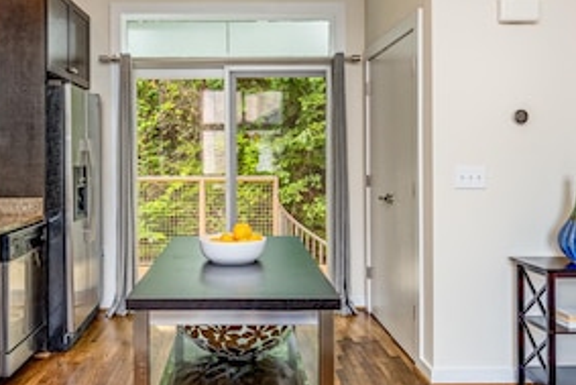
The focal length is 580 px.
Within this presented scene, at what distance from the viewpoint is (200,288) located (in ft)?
5.52

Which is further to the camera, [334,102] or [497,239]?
[334,102]

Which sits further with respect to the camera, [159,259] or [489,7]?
[489,7]

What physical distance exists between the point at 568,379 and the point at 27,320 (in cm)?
302

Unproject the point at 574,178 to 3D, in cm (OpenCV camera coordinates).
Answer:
(158, -9, 339)

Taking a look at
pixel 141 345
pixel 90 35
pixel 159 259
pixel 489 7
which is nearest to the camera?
pixel 141 345

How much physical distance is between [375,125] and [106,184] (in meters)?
2.25

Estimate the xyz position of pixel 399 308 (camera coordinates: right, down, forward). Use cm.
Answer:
(73, 77, 406)

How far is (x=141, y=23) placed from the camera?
15.7 feet

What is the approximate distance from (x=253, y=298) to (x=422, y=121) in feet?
7.07

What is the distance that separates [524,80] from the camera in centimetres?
333

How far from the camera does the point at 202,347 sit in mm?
2099

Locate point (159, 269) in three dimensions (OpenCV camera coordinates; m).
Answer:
(-0.44, 0.26, 1.94)

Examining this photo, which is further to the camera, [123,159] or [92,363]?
[123,159]

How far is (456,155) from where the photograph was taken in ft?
10.9

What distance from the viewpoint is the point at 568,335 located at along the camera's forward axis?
3.24 meters

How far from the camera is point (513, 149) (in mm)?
3350

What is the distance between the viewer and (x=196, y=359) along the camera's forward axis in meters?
2.13

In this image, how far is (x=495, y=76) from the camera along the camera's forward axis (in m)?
3.31

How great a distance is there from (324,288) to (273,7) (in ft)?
11.7

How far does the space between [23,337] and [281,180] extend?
7.96 feet

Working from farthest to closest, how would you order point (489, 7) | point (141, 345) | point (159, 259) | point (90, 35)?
1. point (90, 35)
2. point (489, 7)
3. point (159, 259)
4. point (141, 345)

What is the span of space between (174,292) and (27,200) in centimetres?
246
